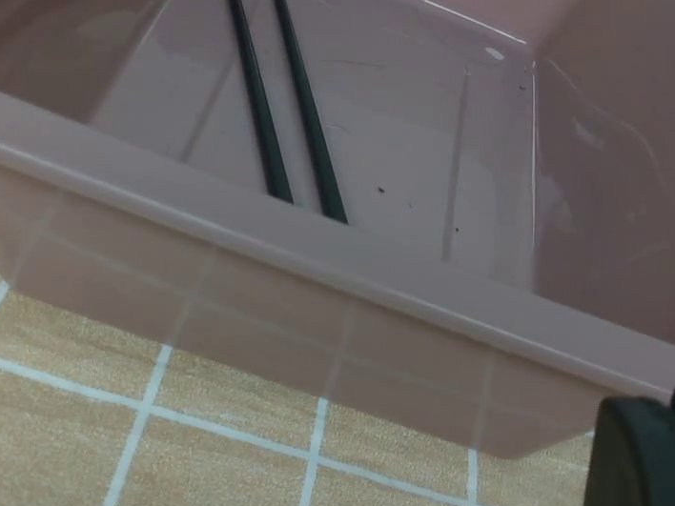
<question>What is the range offset of the point at column 149, row 58 behind the point at column 223, row 371?
(A) 12 centimetres (B) 8 centimetres</question>
<answer>(B)</answer>
<question>What is the range offset of the point at column 214, row 411 behind the point at column 99, row 256?
(A) 7 centimetres (B) 2 centimetres (C) 3 centimetres</question>
<answer>(C)</answer>
<question>What is the range offset of the point at column 551, row 32 behind the point at column 115, row 357?
(A) 12 centimetres (B) 27 centimetres (C) 18 centimetres</question>
<answer>(C)</answer>
<question>What's the depth of the point at column 362, row 264 in this frame?
(A) 10 centimetres (B) 26 centimetres (C) 16 centimetres</question>
<answer>(C)</answer>
